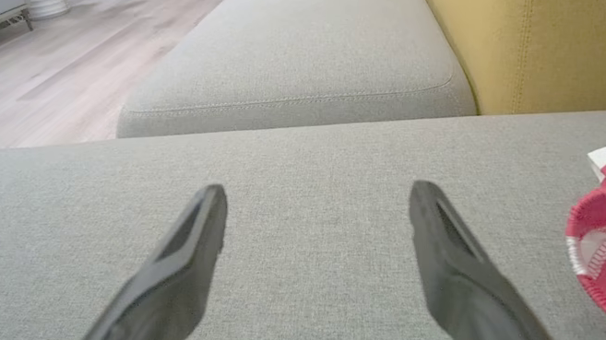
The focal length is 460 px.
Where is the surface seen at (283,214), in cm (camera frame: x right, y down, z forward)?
(-1.5, 3.4, 34.6)

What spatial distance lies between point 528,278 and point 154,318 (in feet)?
0.826

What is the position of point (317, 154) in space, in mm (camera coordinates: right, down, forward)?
(14, -15, 425)

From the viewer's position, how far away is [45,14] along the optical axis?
317.4 cm

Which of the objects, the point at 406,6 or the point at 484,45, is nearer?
the point at 484,45

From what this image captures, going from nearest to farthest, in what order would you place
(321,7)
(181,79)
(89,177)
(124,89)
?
(89,177) < (181,79) < (321,7) < (124,89)

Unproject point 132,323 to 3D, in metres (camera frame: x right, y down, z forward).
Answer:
(-0.026, 0.024, 0.070)

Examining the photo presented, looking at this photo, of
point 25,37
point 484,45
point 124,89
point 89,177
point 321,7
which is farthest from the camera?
point 25,37

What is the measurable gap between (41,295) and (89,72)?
6.378 feet

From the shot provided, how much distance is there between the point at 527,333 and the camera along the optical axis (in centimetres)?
6.8

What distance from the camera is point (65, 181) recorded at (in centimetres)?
45.1

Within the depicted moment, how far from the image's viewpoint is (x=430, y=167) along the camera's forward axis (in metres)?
0.376

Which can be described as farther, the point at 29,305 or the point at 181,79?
the point at 181,79

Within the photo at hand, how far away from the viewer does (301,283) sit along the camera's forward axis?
286 mm

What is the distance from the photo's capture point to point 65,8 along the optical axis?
3280 millimetres

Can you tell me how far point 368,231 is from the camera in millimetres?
316

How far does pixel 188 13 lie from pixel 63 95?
1.190 metres

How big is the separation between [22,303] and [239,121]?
0.404 meters

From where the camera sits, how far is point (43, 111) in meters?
1.692

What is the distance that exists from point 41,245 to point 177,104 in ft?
1.202

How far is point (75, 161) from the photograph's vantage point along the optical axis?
0.494m
